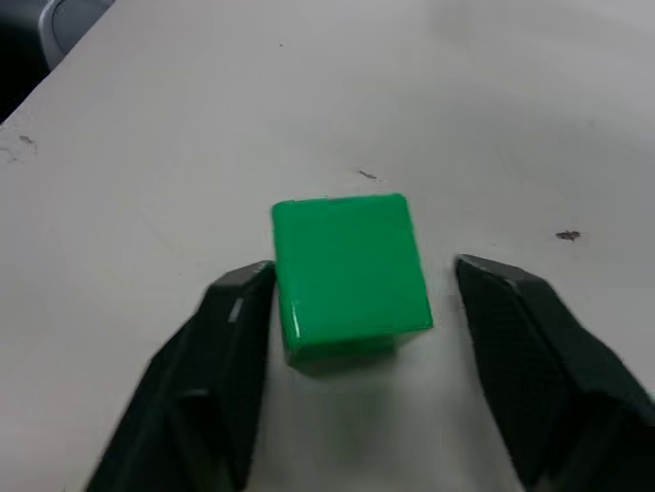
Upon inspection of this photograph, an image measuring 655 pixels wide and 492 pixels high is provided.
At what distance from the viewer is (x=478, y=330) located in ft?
0.32

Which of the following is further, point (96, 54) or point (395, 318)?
point (96, 54)

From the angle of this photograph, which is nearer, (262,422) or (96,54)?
(262,422)

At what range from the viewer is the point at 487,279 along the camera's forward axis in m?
0.09

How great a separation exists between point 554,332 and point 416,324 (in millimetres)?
24

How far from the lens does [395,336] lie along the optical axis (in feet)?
0.27

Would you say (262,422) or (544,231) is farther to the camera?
(544,231)

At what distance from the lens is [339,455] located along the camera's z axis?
0.09 m

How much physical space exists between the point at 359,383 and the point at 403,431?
14 mm

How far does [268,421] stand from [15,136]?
0.347 feet

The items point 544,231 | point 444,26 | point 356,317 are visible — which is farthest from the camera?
point 444,26

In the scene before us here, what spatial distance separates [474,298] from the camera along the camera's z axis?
0.10 metres

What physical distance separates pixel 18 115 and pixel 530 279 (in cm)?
14.3

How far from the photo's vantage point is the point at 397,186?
0.12m

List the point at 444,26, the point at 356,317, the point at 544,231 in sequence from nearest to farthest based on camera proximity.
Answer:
1. the point at 356,317
2. the point at 544,231
3. the point at 444,26

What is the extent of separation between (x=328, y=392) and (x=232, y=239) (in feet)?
0.15

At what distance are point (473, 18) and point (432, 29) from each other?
0.77 inches

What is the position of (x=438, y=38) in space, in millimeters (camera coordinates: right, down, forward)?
(42, -76, 149)

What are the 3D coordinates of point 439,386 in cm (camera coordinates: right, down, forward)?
(2.6, 3.4, 9.4)

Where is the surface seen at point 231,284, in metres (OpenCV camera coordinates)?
(-0.021, 0.009, 0.088)

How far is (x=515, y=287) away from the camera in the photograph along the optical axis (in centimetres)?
8.2

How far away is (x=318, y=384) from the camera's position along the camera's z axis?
0.09m

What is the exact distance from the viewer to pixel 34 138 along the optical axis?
113 millimetres
